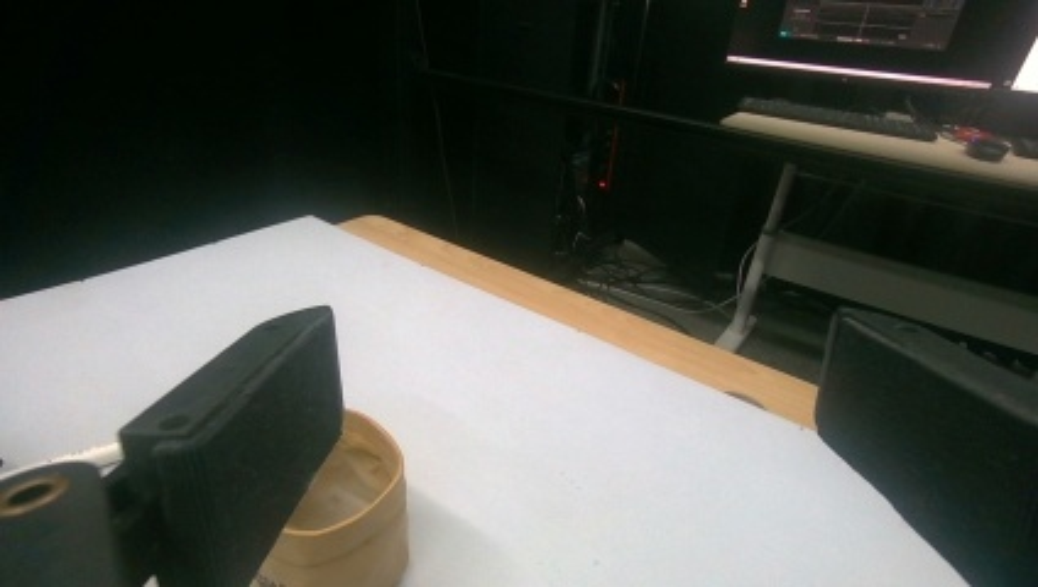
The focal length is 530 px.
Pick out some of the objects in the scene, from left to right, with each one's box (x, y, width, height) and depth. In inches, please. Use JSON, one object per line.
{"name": "brown cardboard cup", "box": [255, 411, 154, 176], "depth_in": 8.3}
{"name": "computer monitor", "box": [727, 0, 311, 93], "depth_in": 49.0}
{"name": "black keyboard", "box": [739, 98, 199, 44], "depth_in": 48.3}
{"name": "computer mouse", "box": [965, 137, 44, 24], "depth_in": 41.3}

